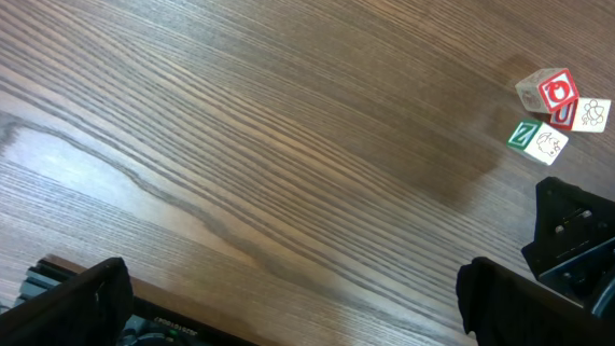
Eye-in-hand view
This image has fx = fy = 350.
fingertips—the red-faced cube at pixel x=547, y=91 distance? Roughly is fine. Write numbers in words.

thirty-one centimetres

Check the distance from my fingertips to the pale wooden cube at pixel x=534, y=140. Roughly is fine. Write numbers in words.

thirty centimetres

